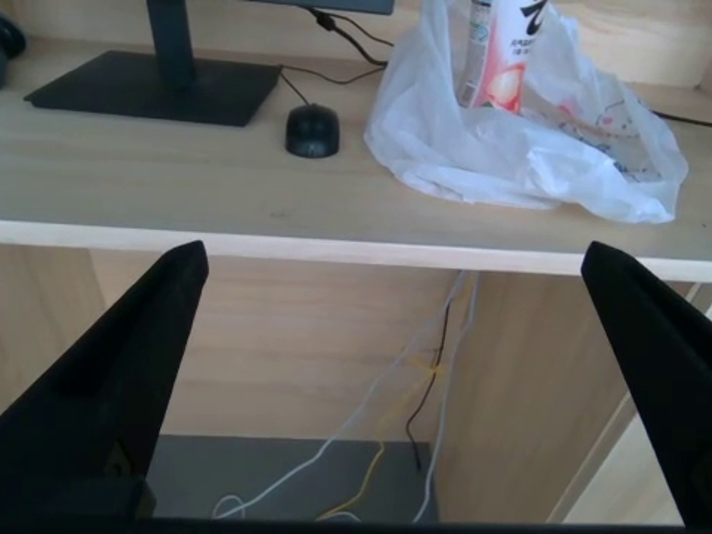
Suppose the image is mirrored so that its top and bottom trade places. Is the translucent white plastic shopping bag at 586,153 then on the right or left side?

right

Which side edge of the image is the translucent white plastic shopping bag at 586,153 close to, left or right?

right

